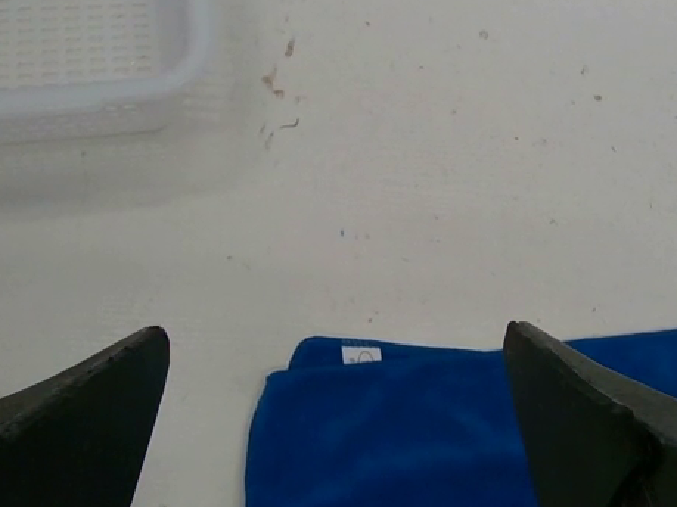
What's the distance from the claw tips to the blue cloth at pixel <387, 475>? Roughly is fine. Tell me briefly. Answer: The blue cloth at pixel <387, 475> is located 23 centimeters from the end effector's fingertips.
Is the white label at pixel <354, 355> still farther away than 30 centimeters along the line the tool tip is pointing? Answer: No
